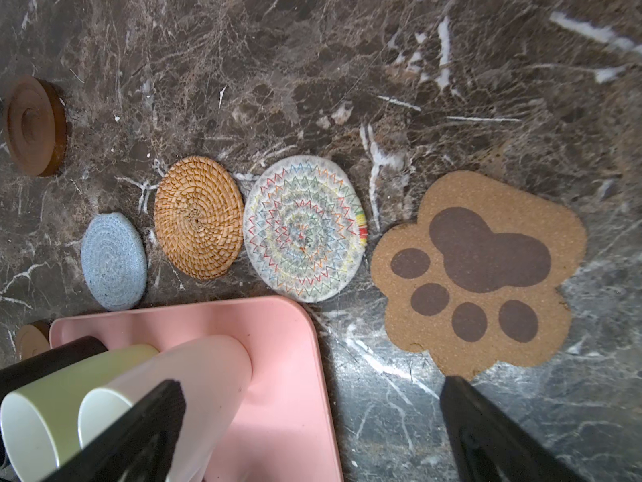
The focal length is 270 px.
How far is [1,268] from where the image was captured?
394 millimetres

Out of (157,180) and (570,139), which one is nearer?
(570,139)

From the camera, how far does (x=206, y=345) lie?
221 mm

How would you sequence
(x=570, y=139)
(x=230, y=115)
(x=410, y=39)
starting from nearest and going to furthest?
(x=570, y=139)
(x=410, y=39)
(x=230, y=115)

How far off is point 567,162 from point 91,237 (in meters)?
0.432

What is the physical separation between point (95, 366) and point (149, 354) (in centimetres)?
4.8

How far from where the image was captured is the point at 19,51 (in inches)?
12.52

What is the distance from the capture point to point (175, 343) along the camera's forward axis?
27.9cm

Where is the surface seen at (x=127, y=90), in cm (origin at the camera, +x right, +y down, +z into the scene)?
(-19.5, -14.1, 26.4)

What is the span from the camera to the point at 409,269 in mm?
189

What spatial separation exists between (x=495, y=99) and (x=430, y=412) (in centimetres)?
20.1

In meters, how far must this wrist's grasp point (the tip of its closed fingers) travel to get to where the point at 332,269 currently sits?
0.115

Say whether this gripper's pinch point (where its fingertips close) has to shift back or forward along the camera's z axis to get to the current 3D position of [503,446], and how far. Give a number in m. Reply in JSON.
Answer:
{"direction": "back", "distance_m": 0.028}

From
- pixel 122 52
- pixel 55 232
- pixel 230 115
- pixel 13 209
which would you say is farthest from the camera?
pixel 13 209

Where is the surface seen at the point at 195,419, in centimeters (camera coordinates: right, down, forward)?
(-8.3, 11.0, 17.6)

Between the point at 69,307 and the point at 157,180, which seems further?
the point at 69,307

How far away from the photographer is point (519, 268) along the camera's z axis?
0.167 meters

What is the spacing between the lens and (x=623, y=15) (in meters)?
0.144

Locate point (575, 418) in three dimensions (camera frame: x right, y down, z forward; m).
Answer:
(0.156, 0.101, 0.171)

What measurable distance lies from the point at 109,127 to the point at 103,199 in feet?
0.243

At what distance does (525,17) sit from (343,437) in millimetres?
297

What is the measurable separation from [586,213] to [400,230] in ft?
0.332

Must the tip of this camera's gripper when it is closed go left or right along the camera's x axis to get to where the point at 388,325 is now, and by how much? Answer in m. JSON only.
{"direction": "right", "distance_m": 0.051}

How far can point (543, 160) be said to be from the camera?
0.531ft

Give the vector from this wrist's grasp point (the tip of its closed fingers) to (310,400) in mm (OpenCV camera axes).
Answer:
(-7, 76, 135)

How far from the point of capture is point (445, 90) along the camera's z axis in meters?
0.174

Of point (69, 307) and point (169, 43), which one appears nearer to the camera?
point (169, 43)
